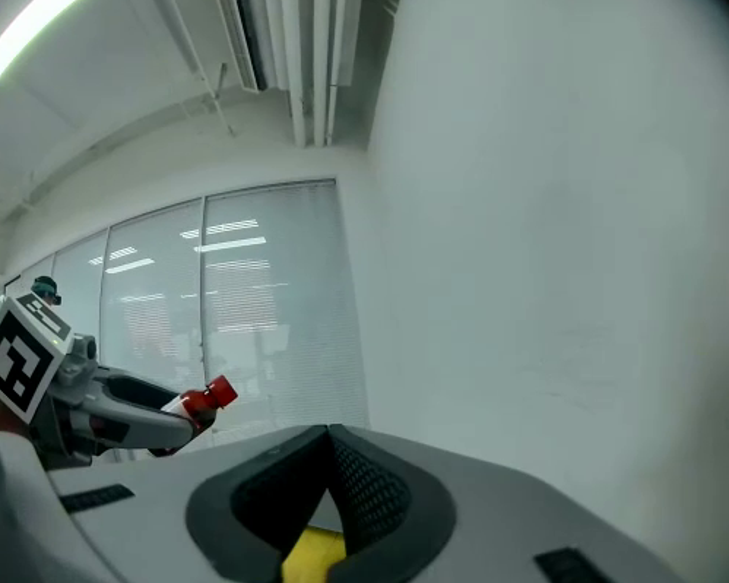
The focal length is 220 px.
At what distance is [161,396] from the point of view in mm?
155

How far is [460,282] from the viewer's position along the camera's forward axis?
780 millimetres

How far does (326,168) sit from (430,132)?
1.095m

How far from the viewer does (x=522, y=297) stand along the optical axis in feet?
1.707

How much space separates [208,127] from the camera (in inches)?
64.55

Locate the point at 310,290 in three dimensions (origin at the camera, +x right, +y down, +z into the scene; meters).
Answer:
(-0.368, -0.013, 1.479)

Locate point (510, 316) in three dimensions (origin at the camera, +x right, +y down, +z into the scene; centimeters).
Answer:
(40.2, 5.9, 55.9)

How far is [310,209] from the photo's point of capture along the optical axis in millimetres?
1606

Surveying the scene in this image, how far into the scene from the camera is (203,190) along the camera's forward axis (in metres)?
1.506

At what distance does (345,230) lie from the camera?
1587mm

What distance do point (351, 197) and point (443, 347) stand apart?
128.5 centimetres

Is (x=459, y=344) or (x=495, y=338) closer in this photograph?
(x=495, y=338)

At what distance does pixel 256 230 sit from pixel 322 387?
1.236 m

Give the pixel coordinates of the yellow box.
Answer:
(313,567)

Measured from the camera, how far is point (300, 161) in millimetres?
1681

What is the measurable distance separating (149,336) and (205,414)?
5.934 ft

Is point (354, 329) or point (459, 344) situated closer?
point (459, 344)

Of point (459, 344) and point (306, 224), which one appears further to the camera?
point (306, 224)
